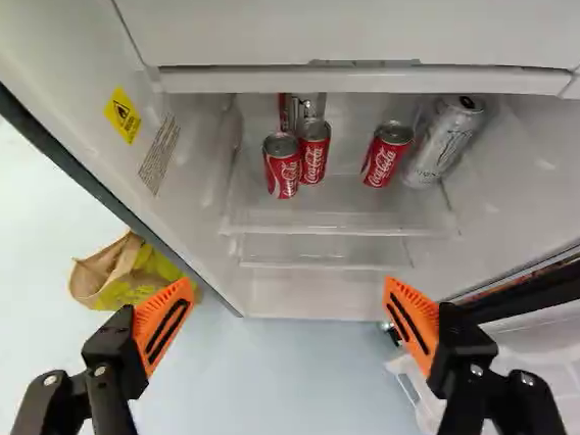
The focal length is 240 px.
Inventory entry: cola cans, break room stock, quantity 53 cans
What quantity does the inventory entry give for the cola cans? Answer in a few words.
53 cans

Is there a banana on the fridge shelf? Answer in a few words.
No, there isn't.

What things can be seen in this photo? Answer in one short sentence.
An open fridge with red and silver cans, a brown bag on the floor, and two orange gripper fingers.

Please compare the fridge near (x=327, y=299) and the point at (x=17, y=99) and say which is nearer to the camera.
the point at (x=17, y=99)

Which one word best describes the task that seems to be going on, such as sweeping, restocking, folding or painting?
Restocking

